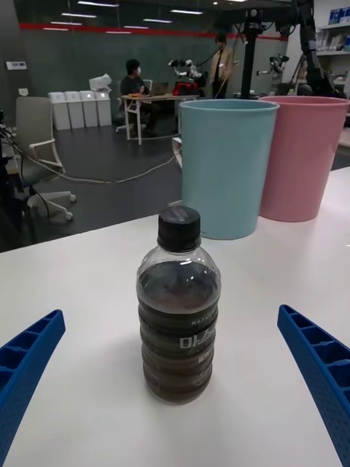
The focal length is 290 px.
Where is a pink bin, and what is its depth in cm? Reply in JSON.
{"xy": [305, 157], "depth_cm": 51.2}
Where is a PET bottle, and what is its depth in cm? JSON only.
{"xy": [179, 306], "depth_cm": 20.5}
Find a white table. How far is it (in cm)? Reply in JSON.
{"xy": [88, 277], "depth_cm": 43.1}
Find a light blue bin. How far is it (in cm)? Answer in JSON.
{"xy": [224, 164], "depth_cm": 44.9}
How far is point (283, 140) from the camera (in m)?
0.51
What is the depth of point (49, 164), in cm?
227.1
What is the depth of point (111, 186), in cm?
318.5
